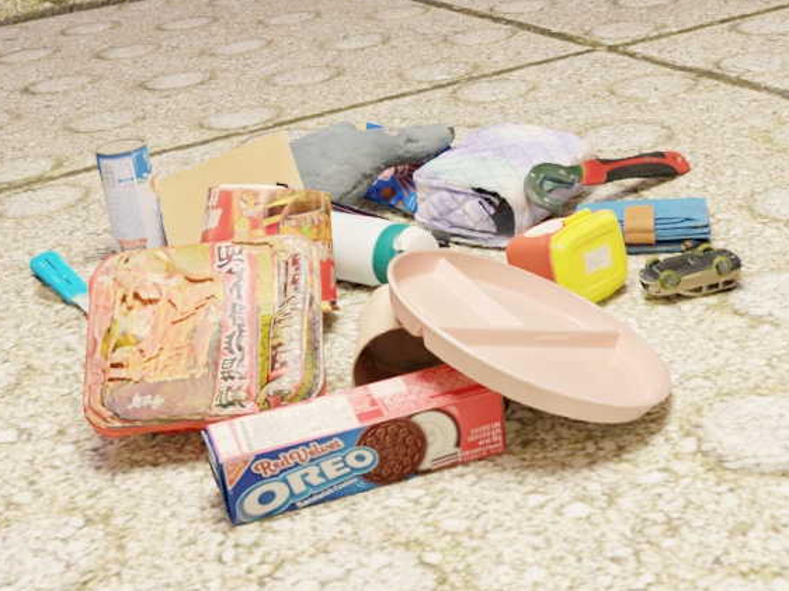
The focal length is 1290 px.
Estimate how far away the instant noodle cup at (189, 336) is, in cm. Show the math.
Edge pixels: (85, 334), (322, 334)
Real span across the line of sight ≈ 18.5 cm
Apparent span = 322 - 85 = 237 px
Distance from the camera = focal length × real span / apparent span = 1290 × 18.5 / 237 = 100.7 cm
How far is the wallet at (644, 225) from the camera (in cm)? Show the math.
Edge pixels: (577, 208), (706, 203)
Real span across the line of sight ≈ 12.7 cm
Apparent span = √((706 - 577)² + (208 - 203)²) = 129 px
Distance from the camera = focal length × real span / apparent span = 1290 × 12.7 / 129 = 127.0 cm
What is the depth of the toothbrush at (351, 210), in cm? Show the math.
Edge pixels: (273, 184), (450, 244)
Real span across the line of sight ≈ 18.5 cm
Apparent span = √((450 - 273)² + (244 - 184)²) = 187 px
Distance from the camera = focal length × real span / apparent span = 1290 × 18.5 / 187 = 127.6 cm
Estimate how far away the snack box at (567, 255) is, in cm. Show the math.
Edge pixels: (505, 255), (626, 255)
Real span across the line of sight ≈ 10.8 cm
Apparent span = 626 - 505 = 121 px
Distance from the camera = focal length × real span / apparent span = 1290 × 10.8 / 121 = 115.1 cm
